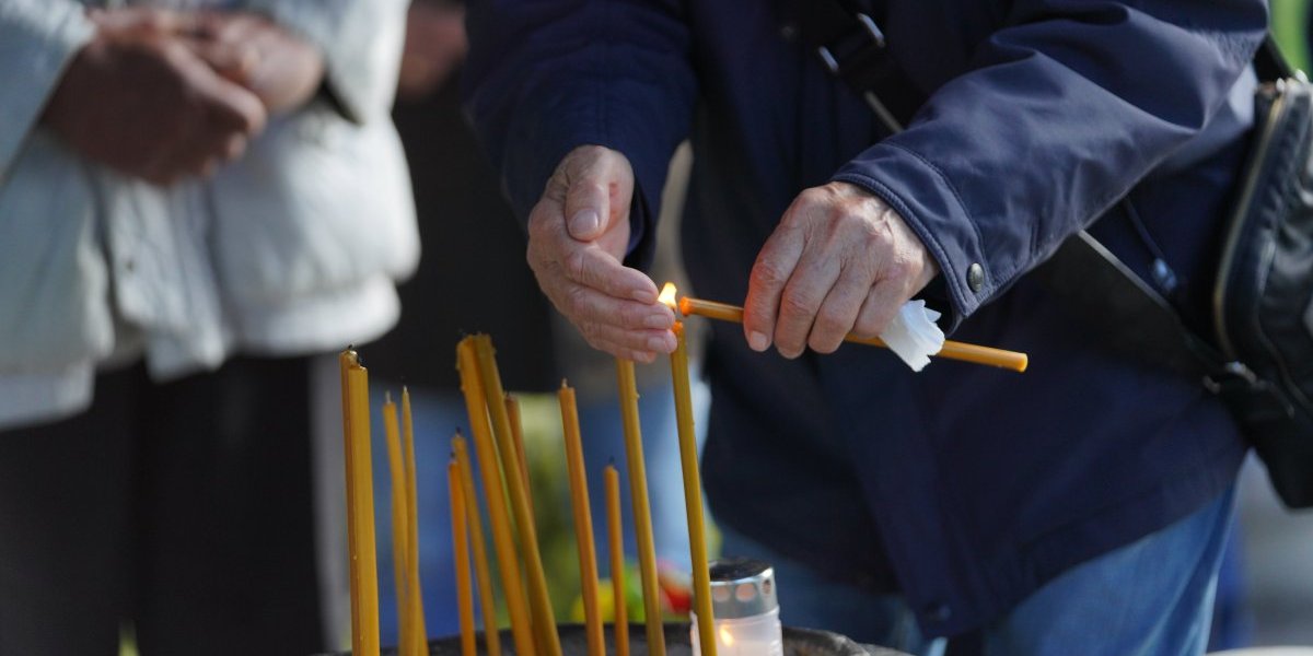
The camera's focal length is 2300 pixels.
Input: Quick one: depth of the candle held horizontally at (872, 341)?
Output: It's roughly 146.3 cm from the lens.
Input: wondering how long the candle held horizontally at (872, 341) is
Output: Somewhere around 22.0 cm.
